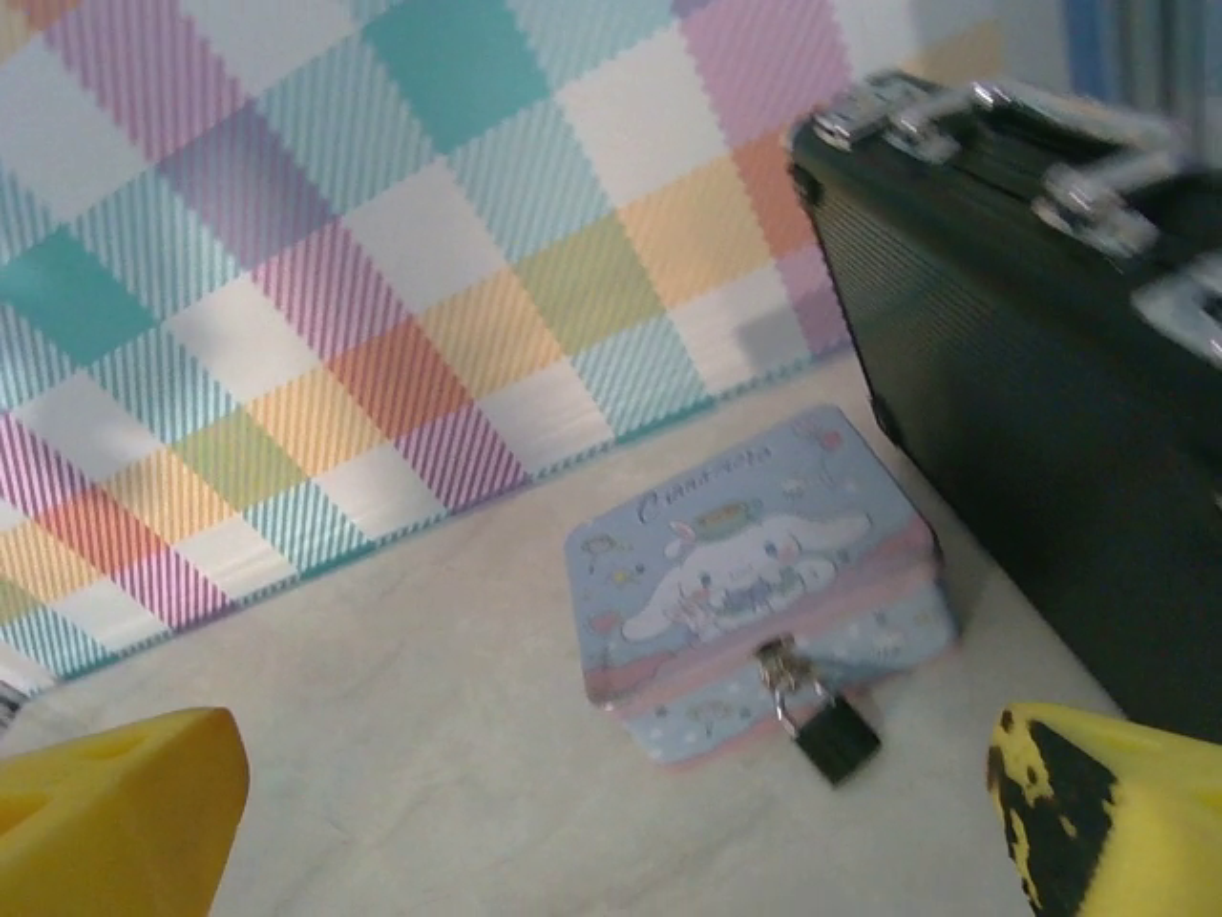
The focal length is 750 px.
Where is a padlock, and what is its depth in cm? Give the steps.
Pixel: (837, 740)
Edge pixels: (757, 650), (860, 766)
Apparent size = sqrt((860 - 757)^2 + (766 - 650)^2) = 155 px
Actual size ≈ 7.0 cm
Depth = focal length * actual size / apparent size = 750 * 7.0 / 155 = 33.9 cm
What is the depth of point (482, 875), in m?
0.396
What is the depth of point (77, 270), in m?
0.547
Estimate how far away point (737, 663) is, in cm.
34.0
